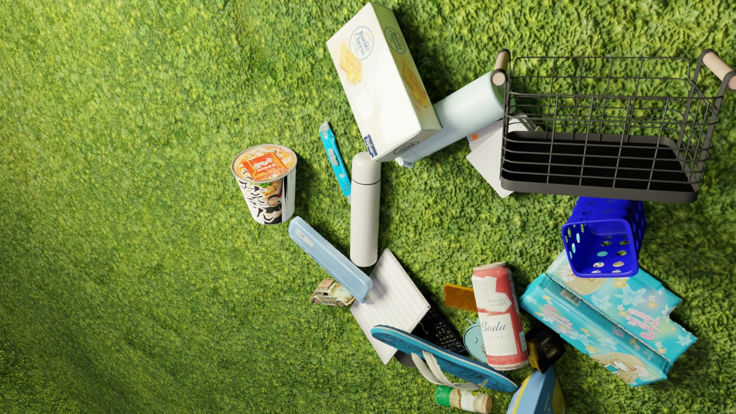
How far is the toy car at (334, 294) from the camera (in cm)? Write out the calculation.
Edge pixels: (309, 298), (354, 298)
Real span across the view ≈ 9.5 cm
Span in the image = 354 − 309 = 45 px
Focal length ≈ 530 px
Distance = focal length × real span / span in the image = 530 × 9.5 / 45 = 111.9 cm
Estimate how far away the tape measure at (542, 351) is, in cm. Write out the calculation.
Edge pixels: (529, 362), (559, 334)
Real span across the view ≈ 6.8 cm
Span in the image = √((559 − 529)² + (362 − 334)²) = 41 px
Distance = focal length × real span / span in the image = 530 × 6.8 / 41 = 87.9 cm
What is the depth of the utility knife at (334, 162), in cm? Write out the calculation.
Edge pixels: (321, 124), (349, 201)
Real span across the view ≈ 15.3 cm
Span in the image = √((349 − 321)² + (201 − 124)²) = 82 px
Distance = focal length × real span / span in the image = 530 × 15.3 / 82 = 98.9 cm
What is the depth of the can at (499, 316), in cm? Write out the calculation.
Edge pixels: (489, 264), (510, 370)
Real span across the view ≈ 17.9 cm
Span in the image = √((510 − 489)² + (370 − 264)²) = 108 px
Distance = focal length × real span / span in the image = 530 × 17.9 / 108 = 87.8 cm
